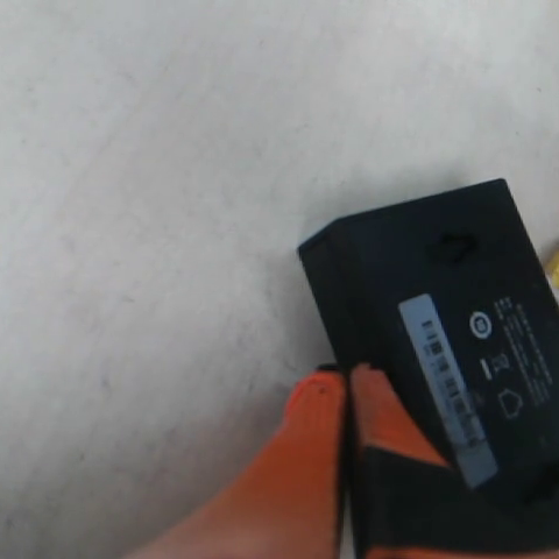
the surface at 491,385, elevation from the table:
1.0in.
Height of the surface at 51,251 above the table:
0.0in.
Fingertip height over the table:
0.6in.
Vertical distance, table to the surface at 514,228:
1.0in.
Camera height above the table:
4.9in.
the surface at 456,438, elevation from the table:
1.0in.
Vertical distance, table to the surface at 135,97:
0.0in.
